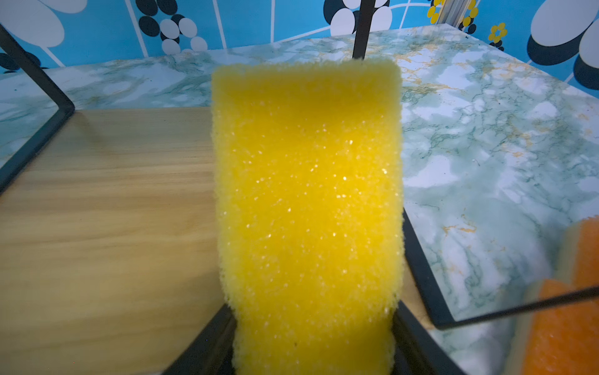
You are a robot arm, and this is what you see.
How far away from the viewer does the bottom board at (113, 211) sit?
Looking through the camera, the bottom board at (113, 211) is about 14.5 cm away.
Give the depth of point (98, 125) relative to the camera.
From the lens, point (98, 125) is about 19.4 cm away.
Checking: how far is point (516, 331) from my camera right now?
Point (516, 331) sits 12.2 cm from the camera.
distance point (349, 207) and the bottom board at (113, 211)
Taking depth into account, point (349, 207) and the bottom board at (113, 211) are 17.0 cm apart.
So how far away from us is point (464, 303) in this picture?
The camera sees point (464, 303) at a depth of 13.2 cm.
